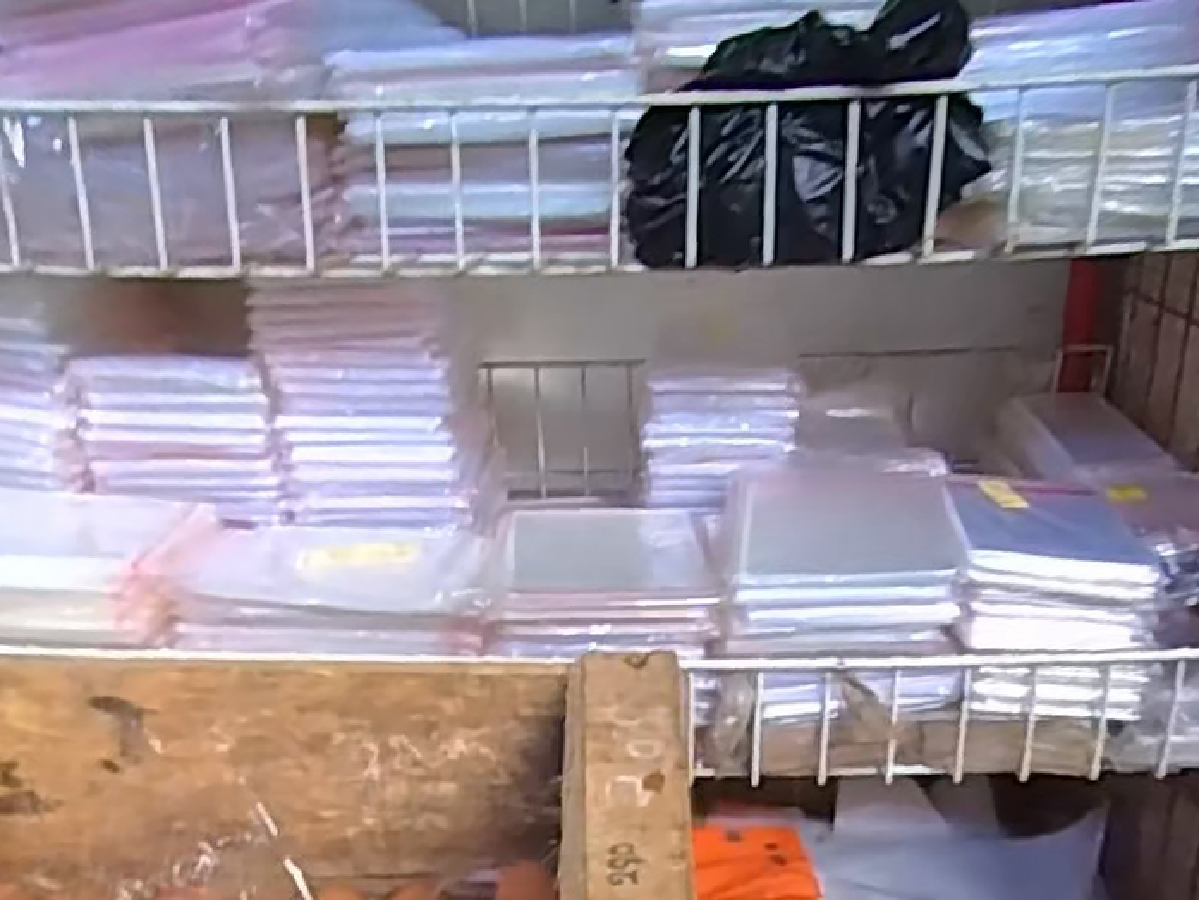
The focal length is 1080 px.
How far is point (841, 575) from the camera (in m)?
0.609
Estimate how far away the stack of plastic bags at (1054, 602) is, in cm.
63.9
